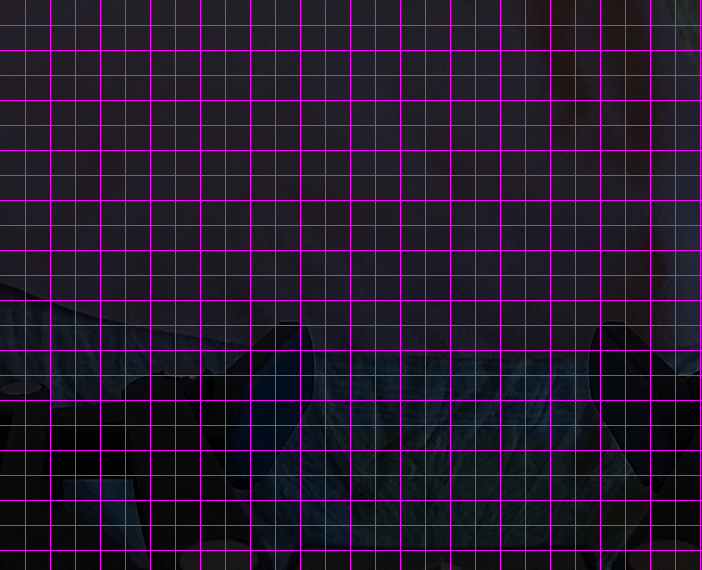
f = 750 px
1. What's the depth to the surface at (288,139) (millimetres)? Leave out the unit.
275
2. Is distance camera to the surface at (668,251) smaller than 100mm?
No
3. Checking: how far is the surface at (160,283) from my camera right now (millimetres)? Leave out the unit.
261
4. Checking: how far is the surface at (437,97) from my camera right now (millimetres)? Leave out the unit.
275
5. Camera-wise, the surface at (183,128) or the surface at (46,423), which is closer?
surface at (46,423)
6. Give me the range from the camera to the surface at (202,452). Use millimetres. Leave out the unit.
79
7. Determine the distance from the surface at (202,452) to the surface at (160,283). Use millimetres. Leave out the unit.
190
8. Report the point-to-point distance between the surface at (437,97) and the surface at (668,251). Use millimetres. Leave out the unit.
103
